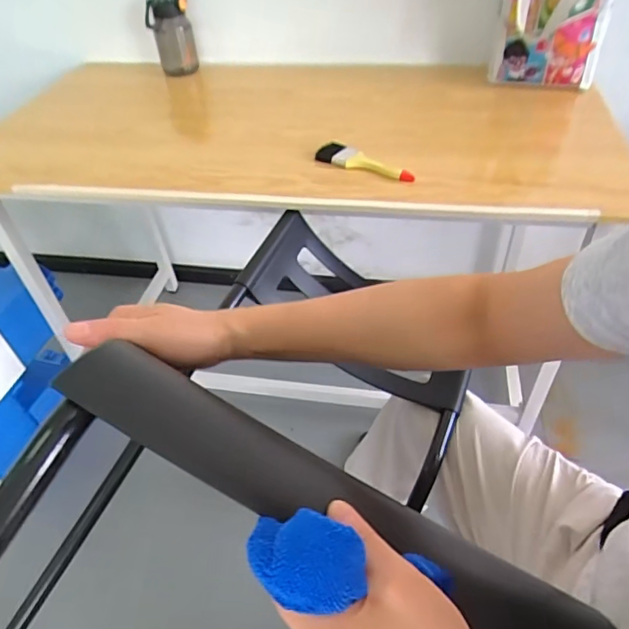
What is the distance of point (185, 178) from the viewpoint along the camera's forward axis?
811 millimetres

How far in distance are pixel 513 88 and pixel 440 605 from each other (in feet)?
3.144

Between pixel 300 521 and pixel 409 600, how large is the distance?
63 millimetres

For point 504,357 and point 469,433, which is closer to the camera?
point 504,357

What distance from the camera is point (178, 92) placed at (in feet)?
3.546

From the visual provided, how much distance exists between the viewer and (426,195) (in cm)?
73.6

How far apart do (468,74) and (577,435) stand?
874 mm

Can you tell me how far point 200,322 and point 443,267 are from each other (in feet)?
4.384

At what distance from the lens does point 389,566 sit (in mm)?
252

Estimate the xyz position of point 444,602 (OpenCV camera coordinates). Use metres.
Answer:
(0.064, 0.142, 0.247)

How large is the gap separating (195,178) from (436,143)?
0.415 m

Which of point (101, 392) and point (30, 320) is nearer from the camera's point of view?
point (101, 392)

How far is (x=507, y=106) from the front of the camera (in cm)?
93.2

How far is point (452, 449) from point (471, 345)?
0.318 meters

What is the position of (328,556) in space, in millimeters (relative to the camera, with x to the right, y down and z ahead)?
(6, 112, 232)

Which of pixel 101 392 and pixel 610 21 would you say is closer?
pixel 101 392

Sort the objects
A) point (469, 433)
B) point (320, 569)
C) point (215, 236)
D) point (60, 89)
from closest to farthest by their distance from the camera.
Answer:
1. point (320, 569)
2. point (469, 433)
3. point (60, 89)
4. point (215, 236)

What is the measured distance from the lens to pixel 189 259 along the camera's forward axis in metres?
1.627

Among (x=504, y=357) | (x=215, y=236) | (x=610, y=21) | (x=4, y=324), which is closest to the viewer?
(x=504, y=357)

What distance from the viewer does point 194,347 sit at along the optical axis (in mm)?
367

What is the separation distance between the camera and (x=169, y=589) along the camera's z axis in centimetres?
102.9

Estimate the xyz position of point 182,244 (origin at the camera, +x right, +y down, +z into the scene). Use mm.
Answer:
(-411, -216, 1556)

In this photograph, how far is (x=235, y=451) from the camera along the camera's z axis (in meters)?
0.300
